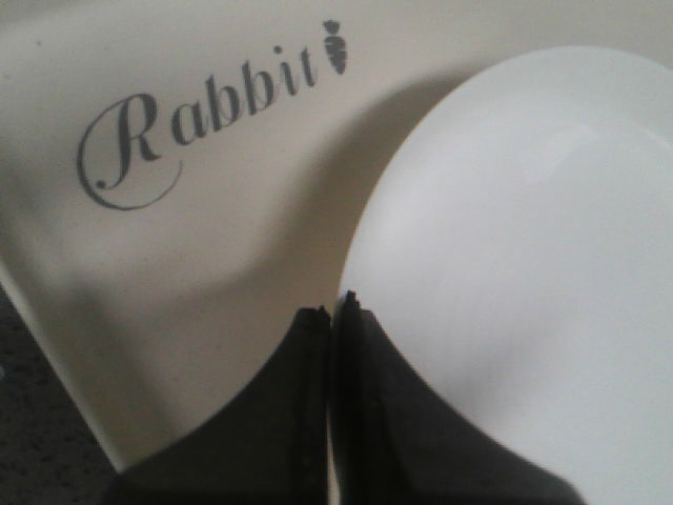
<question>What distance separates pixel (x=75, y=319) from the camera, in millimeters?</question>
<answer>around 143 mm</answer>
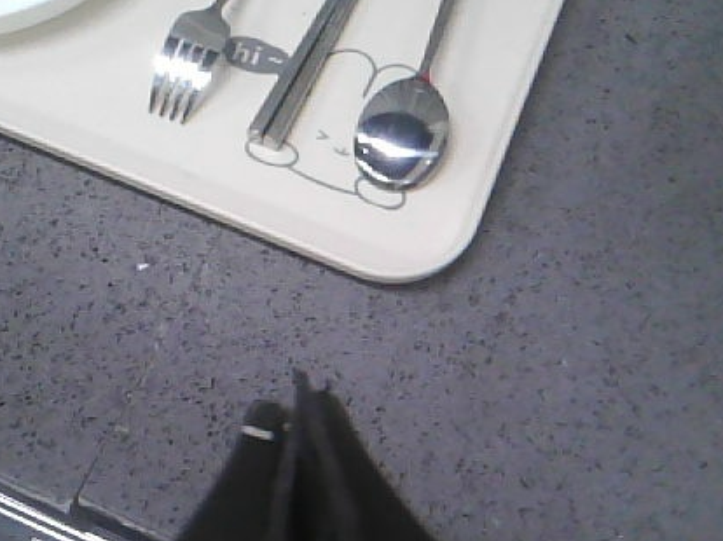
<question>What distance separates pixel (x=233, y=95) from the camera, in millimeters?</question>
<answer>around 354 mm</answer>
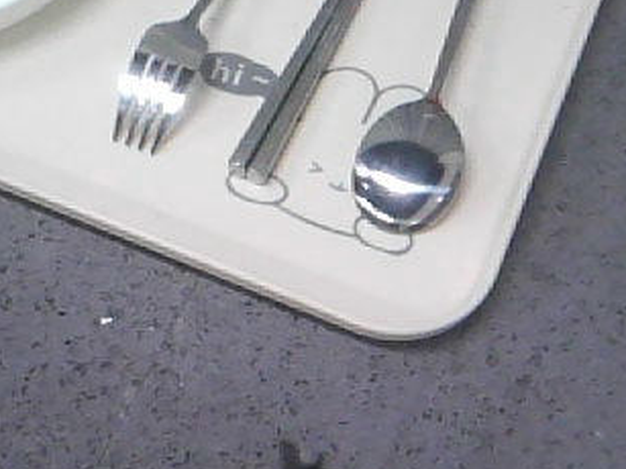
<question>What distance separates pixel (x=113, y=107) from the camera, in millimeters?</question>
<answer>around 362 mm</answer>
